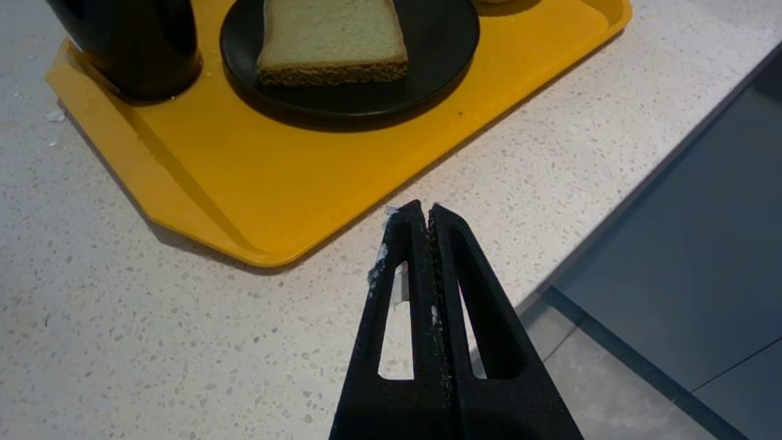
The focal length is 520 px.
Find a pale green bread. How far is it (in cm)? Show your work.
Location: (333, 32)
Endpoints: (265, 26), (398, 21)
Size in the image = sqrt((398 - 265)**2 + (26 - 21)**2) = 133 px
Actual size ~ 10.2 cm
Depth = focal length * actual size / size in the image = 520 * 10.2 / 133 = 39.9 cm
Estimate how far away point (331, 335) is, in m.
0.28
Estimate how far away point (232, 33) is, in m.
0.40
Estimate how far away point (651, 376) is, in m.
1.10
